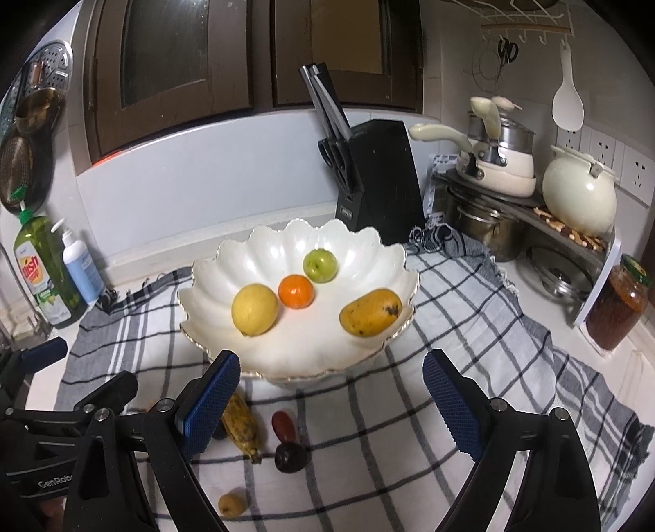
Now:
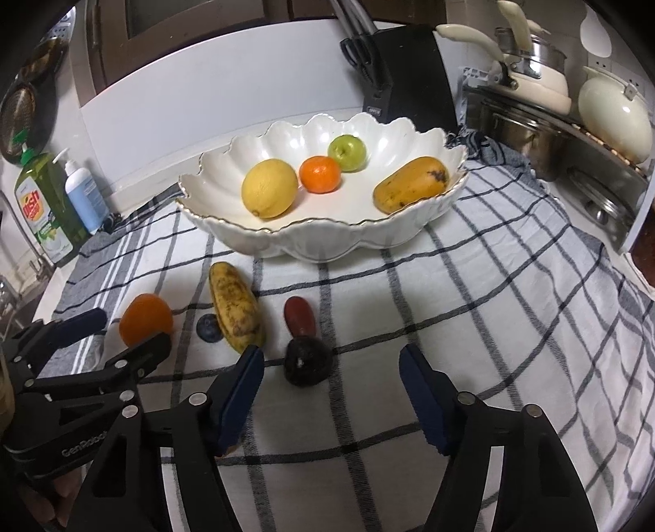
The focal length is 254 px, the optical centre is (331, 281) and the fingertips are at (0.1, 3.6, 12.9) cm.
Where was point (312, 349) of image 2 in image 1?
[294, 451]
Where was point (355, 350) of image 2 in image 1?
[323, 448]
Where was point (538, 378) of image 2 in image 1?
[462, 462]
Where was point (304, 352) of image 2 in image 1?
[288, 454]
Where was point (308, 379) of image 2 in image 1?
[291, 469]
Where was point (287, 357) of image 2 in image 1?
[277, 454]
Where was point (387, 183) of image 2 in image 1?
[351, 311]
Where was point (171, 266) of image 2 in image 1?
[174, 366]
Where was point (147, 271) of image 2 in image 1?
[152, 366]
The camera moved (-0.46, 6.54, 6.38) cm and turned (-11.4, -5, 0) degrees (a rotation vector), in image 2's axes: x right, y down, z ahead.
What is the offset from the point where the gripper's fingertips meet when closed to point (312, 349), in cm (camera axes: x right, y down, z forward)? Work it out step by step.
In image 1: (294, 451)
Lens distortion: too large to triangulate
Depth by eye ~ 13.1 cm
Right of the camera = (x - centre x) * depth / focal length = (312 - 331) * 13.1 / 254 = -1.0 cm
Down from the camera = (y - centre y) * depth / focal length = (349 - 281) * 13.1 / 254 = 3.5 cm
From the fingertips = (right, down, depth) - fingertips = (-1.0, 3.5, 13.1) - (0.1, 3.6, 12.9) = (-1.1, -0.1, 0.2) cm
Would the fingertips close on that exact spot? yes
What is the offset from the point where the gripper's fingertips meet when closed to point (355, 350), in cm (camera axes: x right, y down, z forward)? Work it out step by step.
In image 1: (323, 448)
Lens distortion: too large to triangulate
Depth by eye ~ 15.0 cm
Right of the camera ~ 1.5 cm
Down from the camera ~ 4.2 cm
From the fingertips = (right, down, depth) - fingertips = (1.5, 4.2, 15.0) - (0.1, 3.6, 12.9) = (1.4, 0.6, 2.1) cm
Would the fingertips close on that exact spot? no
